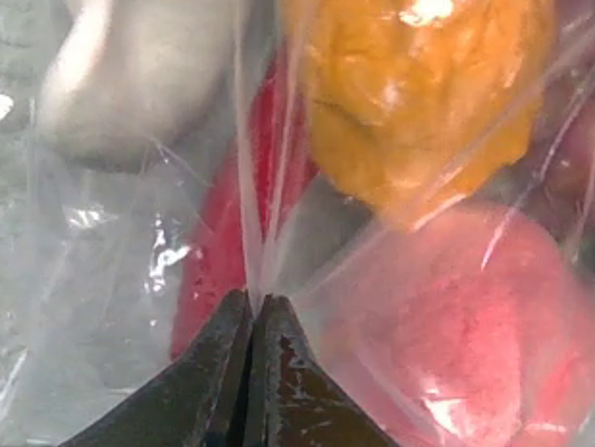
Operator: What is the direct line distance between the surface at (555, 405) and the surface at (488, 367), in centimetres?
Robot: 2.1 centimetres
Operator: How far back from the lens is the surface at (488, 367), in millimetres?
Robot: 196 millimetres
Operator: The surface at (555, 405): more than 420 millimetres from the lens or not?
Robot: no
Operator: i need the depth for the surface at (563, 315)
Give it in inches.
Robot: 7.9 inches
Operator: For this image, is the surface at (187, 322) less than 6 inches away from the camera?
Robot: no
